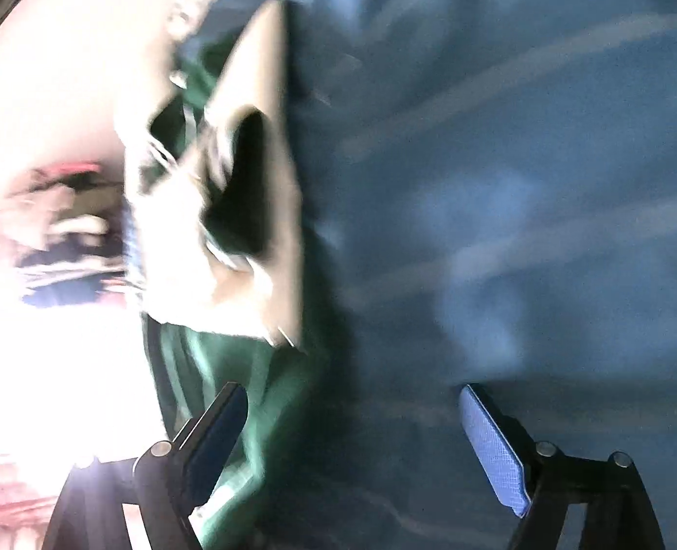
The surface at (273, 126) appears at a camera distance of 13 cm.
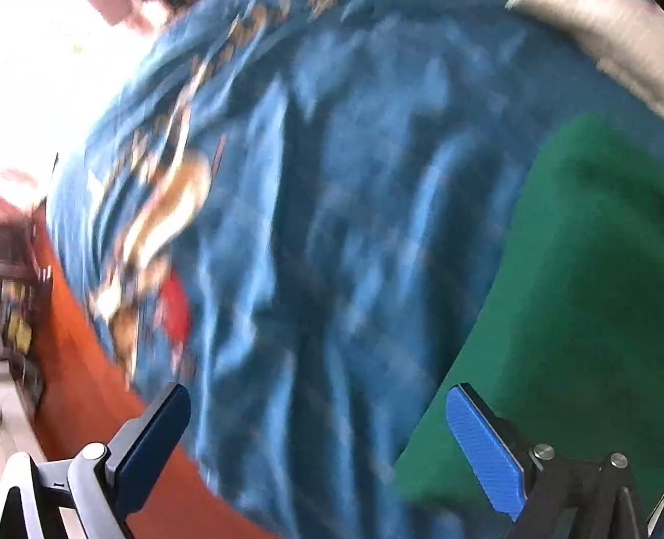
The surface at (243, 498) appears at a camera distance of 21 cm.
